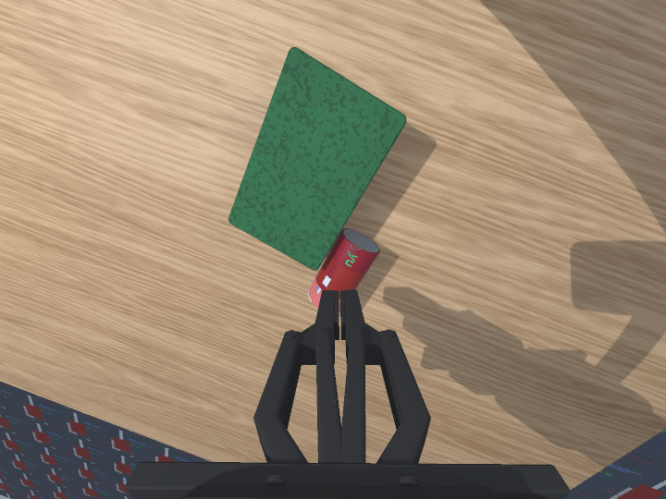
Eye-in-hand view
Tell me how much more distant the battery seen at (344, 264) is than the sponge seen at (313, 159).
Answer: Approx. 2.5 centimetres.
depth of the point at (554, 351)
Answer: Approx. 20.7 centimetres.
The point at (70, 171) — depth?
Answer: Approx. 21.1 centimetres.
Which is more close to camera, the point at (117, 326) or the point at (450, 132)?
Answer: The point at (450, 132).
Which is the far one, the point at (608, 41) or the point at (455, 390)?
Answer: The point at (455, 390).
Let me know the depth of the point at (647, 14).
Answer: Approx. 12.5 centimetres.
